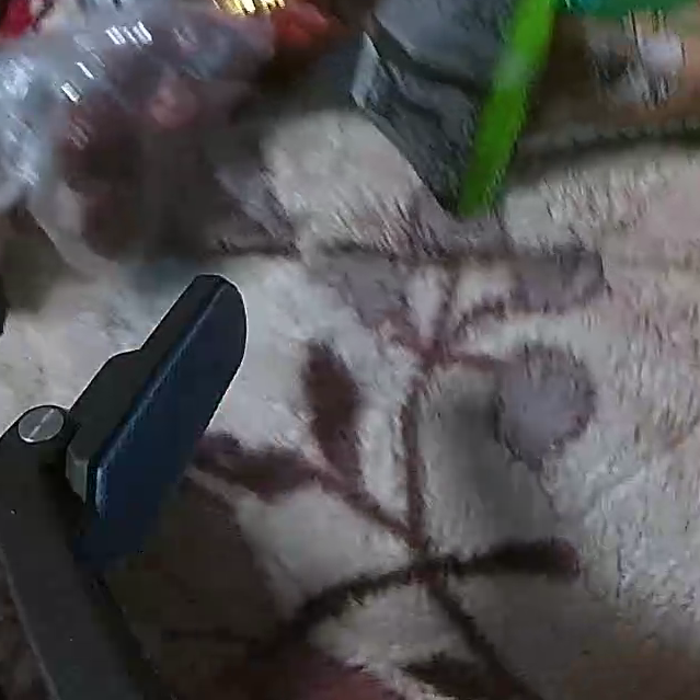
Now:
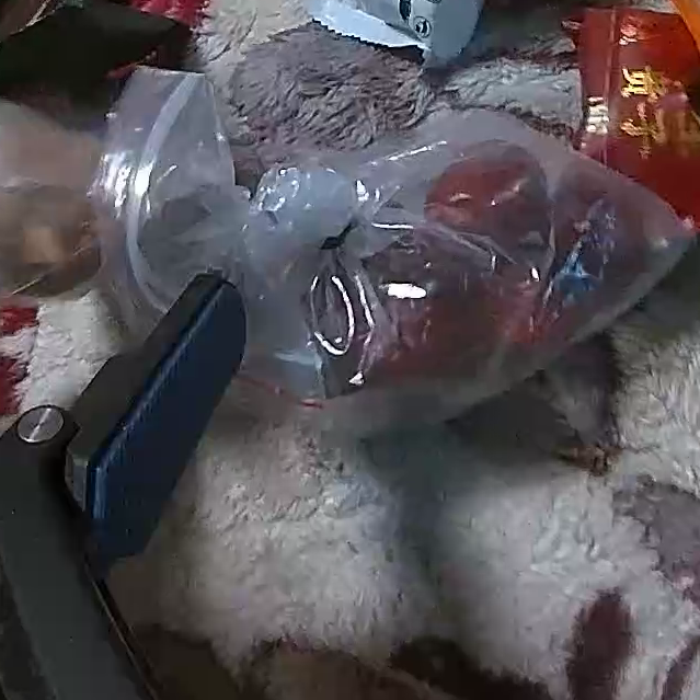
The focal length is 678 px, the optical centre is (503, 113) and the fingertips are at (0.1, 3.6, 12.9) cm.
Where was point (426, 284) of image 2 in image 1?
[87, 121]
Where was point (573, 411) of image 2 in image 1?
[252, 207]
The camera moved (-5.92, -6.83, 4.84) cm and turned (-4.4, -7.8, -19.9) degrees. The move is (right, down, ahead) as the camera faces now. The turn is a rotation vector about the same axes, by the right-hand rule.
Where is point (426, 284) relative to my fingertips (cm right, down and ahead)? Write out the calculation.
In image 1: (87, 121)
Lens distortion: too large to triangulate
Estimated depth ≈ 10.6 cm
Right of the camera = (x − centre x) × depth ÷ focal length = (426 − 503) × 10.6 ÷ 678 = -1.2 cm
Down from the camera = (y − centre y) × depth ÷ focal length = (284 − 113) × 10.6 ÷ 678 = 2.7 cm
From the fingertips = (right, down, depth) − fingertips = (-1.2, 2.7, 10.6) − (0.1, 3.6, 12.9) = (-1.3, -0.9, -2.3) cm
Would closing now pinch that exact spot? maybe
